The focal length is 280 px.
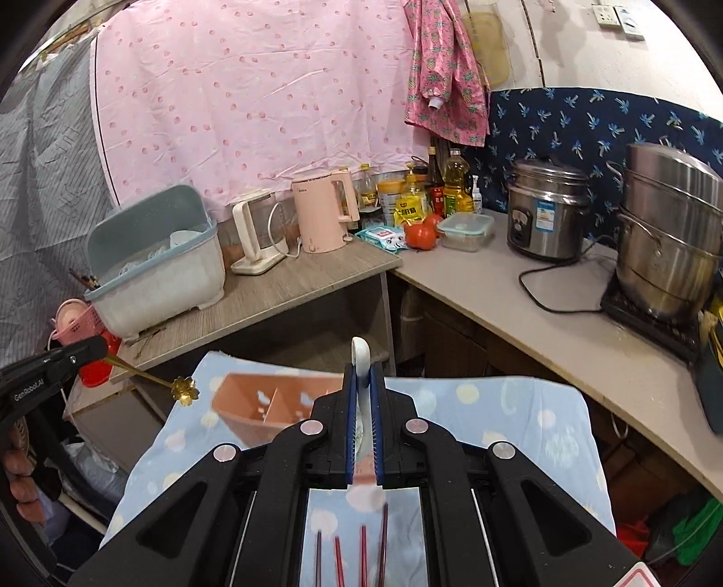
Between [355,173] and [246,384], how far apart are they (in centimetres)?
87.2

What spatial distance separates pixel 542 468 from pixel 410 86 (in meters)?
1.126

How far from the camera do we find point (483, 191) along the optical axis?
1098mm

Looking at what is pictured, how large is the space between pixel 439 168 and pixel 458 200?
15.5cm

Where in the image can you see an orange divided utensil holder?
[266, 407]

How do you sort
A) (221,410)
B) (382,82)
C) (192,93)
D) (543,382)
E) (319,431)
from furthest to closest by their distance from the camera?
(382,82) → (192,93) → (543,382) → (221,410) → (319,431)

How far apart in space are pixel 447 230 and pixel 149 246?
0.894 m

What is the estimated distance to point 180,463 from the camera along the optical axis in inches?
12.94

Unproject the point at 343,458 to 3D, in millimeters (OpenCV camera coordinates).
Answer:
(-5, 38, 61)

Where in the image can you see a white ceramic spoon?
(362, 354)

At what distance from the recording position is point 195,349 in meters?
0.569

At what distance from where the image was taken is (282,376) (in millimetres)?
296

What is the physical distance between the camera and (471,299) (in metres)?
0.567

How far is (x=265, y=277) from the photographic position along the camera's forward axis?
0.741m

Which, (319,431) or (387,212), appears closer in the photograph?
(319,431)

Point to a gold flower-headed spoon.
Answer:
[181,388]

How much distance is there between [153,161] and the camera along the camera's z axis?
591 millimetres

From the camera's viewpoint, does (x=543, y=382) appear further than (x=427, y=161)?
No

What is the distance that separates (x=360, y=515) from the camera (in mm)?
265

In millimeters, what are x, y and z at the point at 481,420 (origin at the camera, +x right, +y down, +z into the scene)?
(160, 159, 336)
